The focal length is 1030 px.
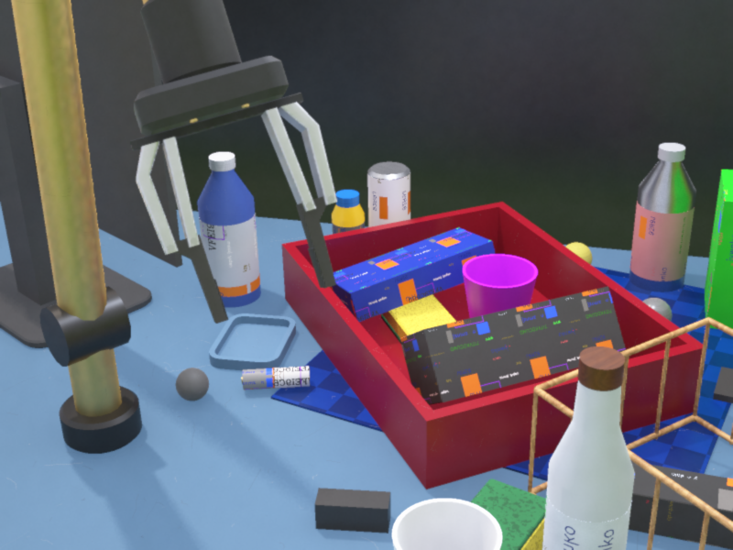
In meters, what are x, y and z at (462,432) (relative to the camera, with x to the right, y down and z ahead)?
(0.085, 0.140, 0.915)

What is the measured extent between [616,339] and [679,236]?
24.2cm

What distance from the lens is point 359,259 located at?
126.1 cm

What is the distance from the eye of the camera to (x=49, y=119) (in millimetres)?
839

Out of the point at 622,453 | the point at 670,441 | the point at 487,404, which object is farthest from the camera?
the point at 670,441

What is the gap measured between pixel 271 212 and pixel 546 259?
59.5cm

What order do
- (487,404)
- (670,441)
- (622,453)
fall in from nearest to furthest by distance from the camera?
(622,453) → (487,404) → (670,441)

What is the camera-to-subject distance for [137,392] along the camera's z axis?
1.08 metres

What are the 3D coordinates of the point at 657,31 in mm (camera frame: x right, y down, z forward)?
(396, -331, 1397)

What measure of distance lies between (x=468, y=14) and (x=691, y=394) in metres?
0.68

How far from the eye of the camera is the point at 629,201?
151.4cm

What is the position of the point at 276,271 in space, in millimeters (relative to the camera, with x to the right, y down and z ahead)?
(-117, -4, 1331)

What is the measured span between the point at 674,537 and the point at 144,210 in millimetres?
591

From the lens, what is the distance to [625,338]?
1.10 metres

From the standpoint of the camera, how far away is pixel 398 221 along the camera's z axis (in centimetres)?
128.8

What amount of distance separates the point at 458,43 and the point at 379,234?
0.38 metres

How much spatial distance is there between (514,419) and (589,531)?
22.0cm

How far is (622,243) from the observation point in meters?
1.55

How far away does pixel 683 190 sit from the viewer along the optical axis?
1.20 metres

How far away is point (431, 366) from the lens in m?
0.98

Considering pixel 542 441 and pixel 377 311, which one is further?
pixel 377 311
